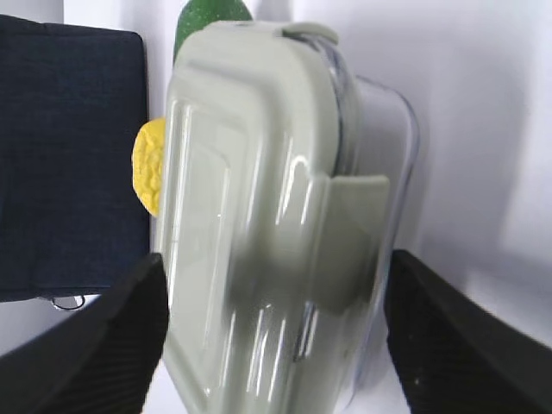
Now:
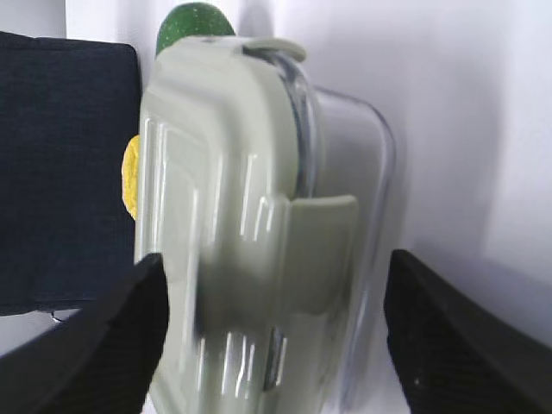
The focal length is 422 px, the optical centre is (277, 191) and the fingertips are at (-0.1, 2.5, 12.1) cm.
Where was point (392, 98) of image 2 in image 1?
[417, 86]
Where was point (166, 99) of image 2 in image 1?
[197, 81]
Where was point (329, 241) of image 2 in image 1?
[363, 219]
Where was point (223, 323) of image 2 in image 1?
[255, 299]
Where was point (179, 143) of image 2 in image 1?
[211, 125]
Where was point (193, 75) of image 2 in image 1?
[228, 58]
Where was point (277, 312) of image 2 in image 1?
[309, 289]
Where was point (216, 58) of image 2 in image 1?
[255, 40]
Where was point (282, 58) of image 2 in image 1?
[322, 41]
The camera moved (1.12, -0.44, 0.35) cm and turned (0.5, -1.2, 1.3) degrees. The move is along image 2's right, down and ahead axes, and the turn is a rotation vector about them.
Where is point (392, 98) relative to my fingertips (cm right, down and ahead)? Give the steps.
Match in image 1: (417, 86)
Lens distortion: small
Corrected for the turn = (417, 86) rotated by (-0.5, 1.2, -1.3) degrees = (424, 86)
Shift in x = 424 - 392 = 32 px
Pixels from centre = 424 - 277 = 147 px
Depth = (focal length * move right - pixels from centre * move ahead) / shift = (422 * 1.12 - 147 * 0.35) / 32 = (472.64 - 51.45) / 32 = 421.19 / 32 = 13.2 cm
Right of the camera = (x - centre x) * depth / focal length = (392 - 277) * 13.2 / 422 = 3.6 cm
Down from the camera = (y - centre y) * depth / focal length = (98 - 191) * 13.2 / 422 = -2.9 cm
From the fingertips = (right, down, depth) - fingertips = (3.6, -2.9, 13.2) - (-0.1, 2.5, 12.1) = (3.7, -5.4, 1.1) cm
Between the fingers? no
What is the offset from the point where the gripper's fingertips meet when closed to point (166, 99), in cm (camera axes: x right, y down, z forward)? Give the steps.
Match in image 1: (197, 81)
Lens distortion: small
Corrected for the turn = (197, 81) rotated by (-0.5, 1.2, -1.3) degrees = (204, 87)
Shift in x = 204 - 166 = 38 px
Pixels from centre = 204 - 277 = -73 px
Depth = (focal length * move right - pixels from centre * move ahead) / shift = (422 * 1.12 - (-73) * 0.35) / 38 = (472.64 - (-25.55)) / 38 = 498.19 / 38 = 13.1 cm
Right of the camera = (x - centre x) * depth / focal length = (166 - 277) * 13.1 / 422 = -3.4 cm
Down from the camera = (y - centre y) * depth / focal length = (99 - 191) * 13.1 / 422 = -2.9 cm
From the fingertips = (right, down, depth) - fingertips = (-3.4, -2.9, 13.1) - (-0.1, 2.5, 12.1) = (-3.3, -5.4, 1.0) cm
Between the fingers? no
